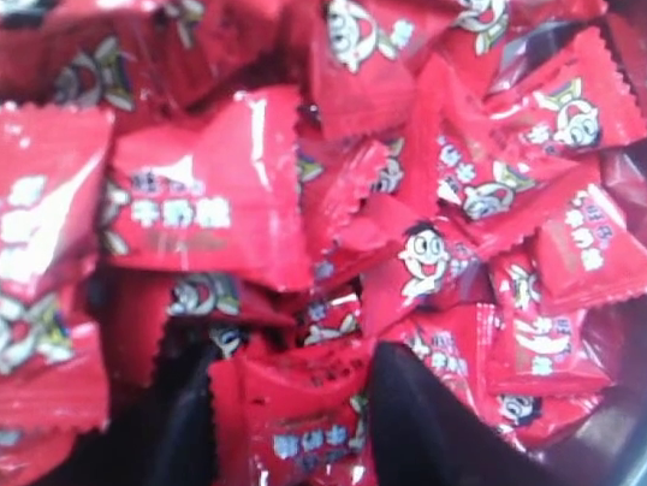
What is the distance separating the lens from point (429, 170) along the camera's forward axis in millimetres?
124

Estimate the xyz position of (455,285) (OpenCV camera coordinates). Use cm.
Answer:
(3.0, 1.0, 13.7)

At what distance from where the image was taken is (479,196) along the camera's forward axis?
0.417ft

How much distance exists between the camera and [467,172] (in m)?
0.13

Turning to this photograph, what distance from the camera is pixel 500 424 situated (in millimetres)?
147

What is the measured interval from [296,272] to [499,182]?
0.06 metres

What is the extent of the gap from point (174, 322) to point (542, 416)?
0.10m

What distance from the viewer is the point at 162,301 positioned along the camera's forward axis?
0.314 feet

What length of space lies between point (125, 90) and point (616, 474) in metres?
0.14

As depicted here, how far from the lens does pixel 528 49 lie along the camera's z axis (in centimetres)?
13.2

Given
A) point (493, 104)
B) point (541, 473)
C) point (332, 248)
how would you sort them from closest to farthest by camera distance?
point (541, 473)
point (332, 248)
point (493, 104)

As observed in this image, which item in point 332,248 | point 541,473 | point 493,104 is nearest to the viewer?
point 541,473

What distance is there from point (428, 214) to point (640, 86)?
0.192 feet

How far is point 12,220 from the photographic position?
74mm

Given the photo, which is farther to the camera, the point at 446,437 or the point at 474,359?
the point at 474,359

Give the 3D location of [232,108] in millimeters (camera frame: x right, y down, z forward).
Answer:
(-13, -19, 85)

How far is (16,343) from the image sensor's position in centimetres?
7.4

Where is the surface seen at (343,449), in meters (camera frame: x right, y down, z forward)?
(0.004, 0.039, 0.113)

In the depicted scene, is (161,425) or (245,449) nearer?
(161,425)

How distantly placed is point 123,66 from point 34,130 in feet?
0.05

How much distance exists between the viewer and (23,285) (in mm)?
73

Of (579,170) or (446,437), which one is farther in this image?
(579,170)

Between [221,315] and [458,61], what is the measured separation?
0.07 metres
